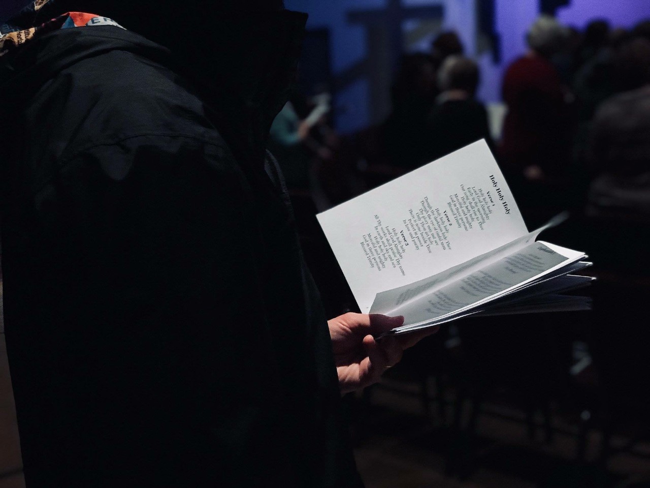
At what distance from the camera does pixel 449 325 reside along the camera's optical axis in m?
3.41

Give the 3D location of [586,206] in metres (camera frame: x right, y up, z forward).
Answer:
(1.38, 0.20, 3.79)

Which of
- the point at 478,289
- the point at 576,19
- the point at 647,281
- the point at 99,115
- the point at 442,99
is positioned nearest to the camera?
the point at 99,115

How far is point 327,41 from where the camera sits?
7.96 m

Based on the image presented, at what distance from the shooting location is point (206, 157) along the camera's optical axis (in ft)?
2.15

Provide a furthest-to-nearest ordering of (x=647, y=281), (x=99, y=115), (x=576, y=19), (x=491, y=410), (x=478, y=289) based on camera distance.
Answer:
1. (x=576, y=19)
2. (x=491, y=410)
3. (x=647, y=281)
4. (x=478, y=289)
5. (x=99, y=115)

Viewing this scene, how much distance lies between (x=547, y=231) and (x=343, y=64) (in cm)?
573

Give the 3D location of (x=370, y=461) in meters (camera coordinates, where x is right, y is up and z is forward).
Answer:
(0.20, -0.98, 3.22)

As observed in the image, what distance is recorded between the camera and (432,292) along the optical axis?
103cm

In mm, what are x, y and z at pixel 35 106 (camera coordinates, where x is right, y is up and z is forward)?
(-272, 129, 675)

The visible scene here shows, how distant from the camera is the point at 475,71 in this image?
4109mm

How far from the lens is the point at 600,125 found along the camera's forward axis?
11.4 feet

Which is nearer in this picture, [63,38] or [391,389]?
[63,38]

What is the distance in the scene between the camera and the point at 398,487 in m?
2.99

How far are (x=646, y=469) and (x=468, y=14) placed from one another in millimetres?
6517

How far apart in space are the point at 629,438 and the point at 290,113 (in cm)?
298

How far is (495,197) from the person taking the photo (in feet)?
3.60

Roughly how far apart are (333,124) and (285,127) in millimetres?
3589

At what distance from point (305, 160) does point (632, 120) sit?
220cm

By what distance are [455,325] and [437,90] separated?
2.13 m

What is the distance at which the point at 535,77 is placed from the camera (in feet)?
14.5

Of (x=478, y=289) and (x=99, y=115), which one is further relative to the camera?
(x=478, y=289)

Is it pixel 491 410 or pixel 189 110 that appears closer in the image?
pixel 189 110
